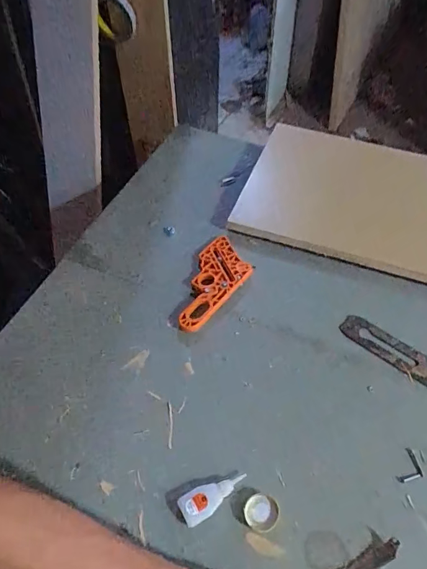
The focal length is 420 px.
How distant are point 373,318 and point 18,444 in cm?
51.7

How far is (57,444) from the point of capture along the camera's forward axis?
1.765 ft

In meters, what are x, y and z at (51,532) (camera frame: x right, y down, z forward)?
(-0.130, 0.200, 0.341)

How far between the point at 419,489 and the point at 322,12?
6.593ft

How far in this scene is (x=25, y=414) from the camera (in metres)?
0.564

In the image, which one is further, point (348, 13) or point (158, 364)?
point (348, 13)

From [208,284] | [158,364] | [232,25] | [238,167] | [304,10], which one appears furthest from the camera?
[232,25]

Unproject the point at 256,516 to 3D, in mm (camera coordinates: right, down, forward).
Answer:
(49, 265, 484)

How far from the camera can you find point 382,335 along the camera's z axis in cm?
61.6

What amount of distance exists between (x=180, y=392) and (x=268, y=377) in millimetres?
123

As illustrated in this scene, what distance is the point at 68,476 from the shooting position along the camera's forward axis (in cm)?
50.9

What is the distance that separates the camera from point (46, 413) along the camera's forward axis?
0.567 meters

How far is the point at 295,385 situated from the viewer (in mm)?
581

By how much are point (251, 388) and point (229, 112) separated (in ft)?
7.156

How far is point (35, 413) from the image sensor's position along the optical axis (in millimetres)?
567

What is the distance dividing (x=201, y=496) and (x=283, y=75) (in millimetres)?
2214

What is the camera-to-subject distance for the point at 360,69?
2233 mm

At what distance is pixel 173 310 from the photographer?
66.5cm

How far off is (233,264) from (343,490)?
1.167 ft

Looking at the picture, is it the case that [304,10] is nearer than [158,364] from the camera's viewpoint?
No

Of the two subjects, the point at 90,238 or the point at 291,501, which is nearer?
the point at 291,501

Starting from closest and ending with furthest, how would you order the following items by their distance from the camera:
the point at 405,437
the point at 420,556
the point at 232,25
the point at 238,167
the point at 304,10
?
the point at 420,556 → the point at 405,437 → the point at 238,167 → the point at 304,10 → the point at 232,25

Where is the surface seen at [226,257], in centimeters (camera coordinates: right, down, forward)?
(2.1, -4.5, 70.0)
